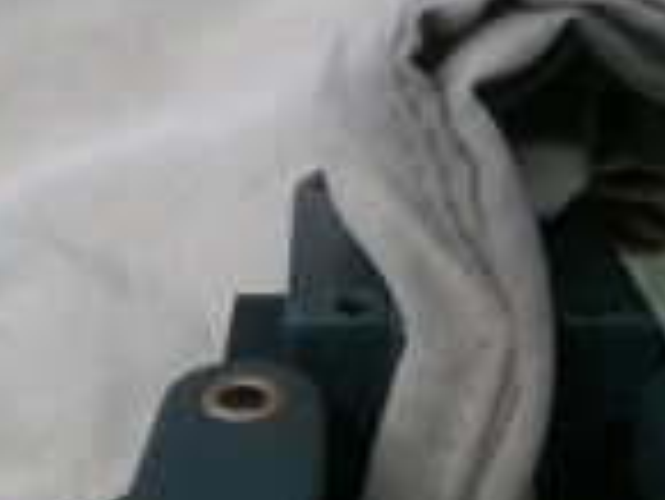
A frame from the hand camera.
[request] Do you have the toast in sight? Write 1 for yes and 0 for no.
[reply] 0
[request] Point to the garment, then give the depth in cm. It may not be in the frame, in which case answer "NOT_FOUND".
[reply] 48,107, 16.6cm
